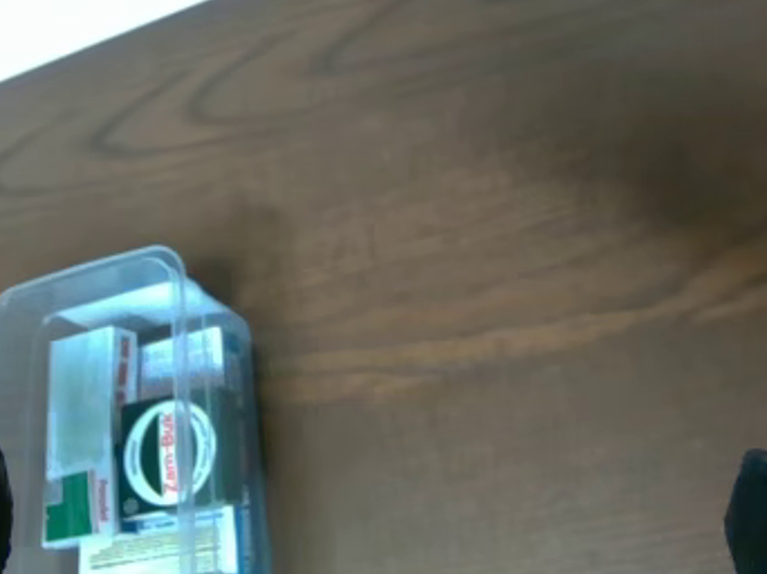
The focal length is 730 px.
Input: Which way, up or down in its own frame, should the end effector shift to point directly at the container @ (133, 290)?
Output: down
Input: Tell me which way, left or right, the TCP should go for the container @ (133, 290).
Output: left
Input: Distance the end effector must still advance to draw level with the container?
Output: 31.0 centimeters
